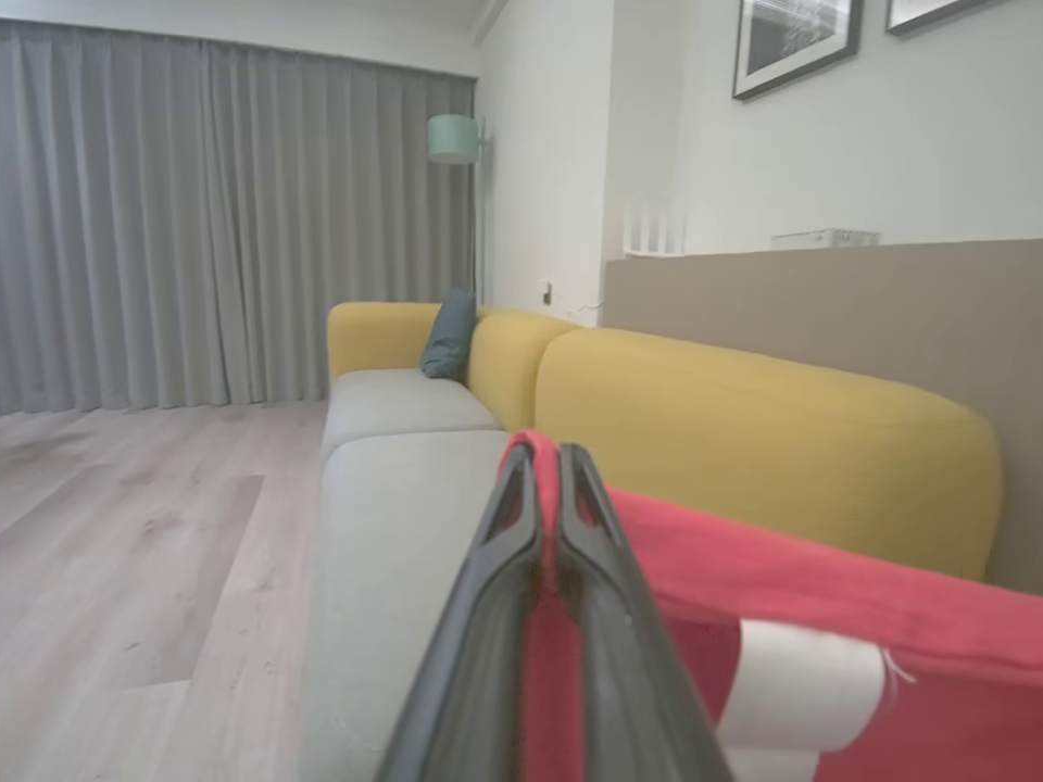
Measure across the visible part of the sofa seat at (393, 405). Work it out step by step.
Actual size ~ 56.0 cm
Edge pixels: (327, 417), (471, 392)
Apparent size = sqrt((471 - 327)**2 + (417 - 392)**2) = 146 px
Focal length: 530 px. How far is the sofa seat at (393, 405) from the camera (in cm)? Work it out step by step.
Depth = focal length * actual size / apparent size = 530 * 56.0 / 146 = 203.3 cm
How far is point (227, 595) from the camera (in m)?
1.34
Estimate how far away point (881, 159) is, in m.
1.15
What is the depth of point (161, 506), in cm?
184.8
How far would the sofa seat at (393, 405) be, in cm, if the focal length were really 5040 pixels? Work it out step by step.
Depth = focal length * actual size / apparent size = 5040 * 56.0 / 146 = 1933.2 cm
